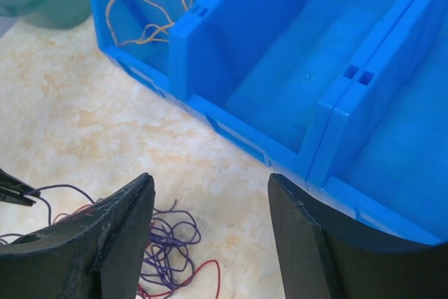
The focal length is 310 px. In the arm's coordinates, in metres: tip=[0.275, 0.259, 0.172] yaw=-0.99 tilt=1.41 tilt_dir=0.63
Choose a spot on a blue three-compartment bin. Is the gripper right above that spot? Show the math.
Blue three-compartment bin: pixel (362, 85)
Spot straight below the gripper: (265, 244)
Gap right in the picture ≈ 0.088 m
Gap up in the picture ≈ 0.072 m
Picture right, in the arm's axes = (cos(yaw), sin(yaw)) = (cos(-0.99), sin(-0.99)) = (0.549, -0.836)
Picture up, in the arm's axes = (-sin(yaw), cos(yaw)) = (0.836, 0.549)
Move = gap right × picture right + gap up × picture up = 0.088 × (0.549, -0.836) + 0.072 × (0.836, 0.549) = (0.109, -0.034) m
New position = tip + move = (0.275, 0.259) + (0.109, -0.034) = (0.384, 0.225) m
Distance to move = √(0.109² + (-0.034)²) = 0.114 m
Lined up (within 0.02 m)? 0.114 ≥ 0.02, so no
